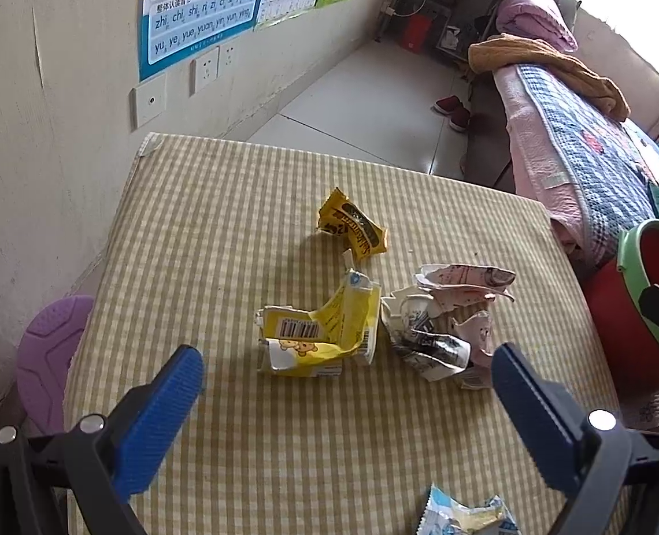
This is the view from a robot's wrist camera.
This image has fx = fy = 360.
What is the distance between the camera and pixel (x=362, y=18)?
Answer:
Its depth is about 151.4 cm.
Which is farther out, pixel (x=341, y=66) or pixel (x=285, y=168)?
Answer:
Pixel (x=341, y=66) is further.
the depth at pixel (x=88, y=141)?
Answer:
Approximately 45.7 cm.
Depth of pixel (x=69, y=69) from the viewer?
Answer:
Pixel (x=69, y=69) sits about 33.6 cm away.
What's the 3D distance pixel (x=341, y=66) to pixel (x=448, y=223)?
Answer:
Around 150.2 cm.
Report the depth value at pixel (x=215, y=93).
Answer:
I'd estimate 76.7 cm.
